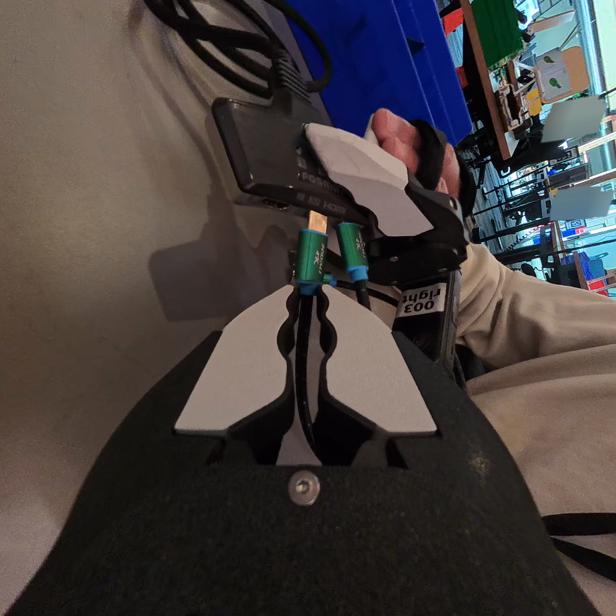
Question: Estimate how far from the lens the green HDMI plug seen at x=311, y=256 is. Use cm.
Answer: approx. 13.1 centimetres

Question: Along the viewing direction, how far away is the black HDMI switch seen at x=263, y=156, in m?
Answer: approx. 0.107 metres

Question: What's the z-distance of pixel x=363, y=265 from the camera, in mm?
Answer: approx. 145 millimetres

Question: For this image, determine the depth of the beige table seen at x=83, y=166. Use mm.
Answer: approx. 142 millimetres

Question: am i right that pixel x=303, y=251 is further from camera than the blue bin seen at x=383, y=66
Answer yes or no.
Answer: no

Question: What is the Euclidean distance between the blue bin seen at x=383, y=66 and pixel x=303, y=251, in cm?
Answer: approx. 25.3 centimetres

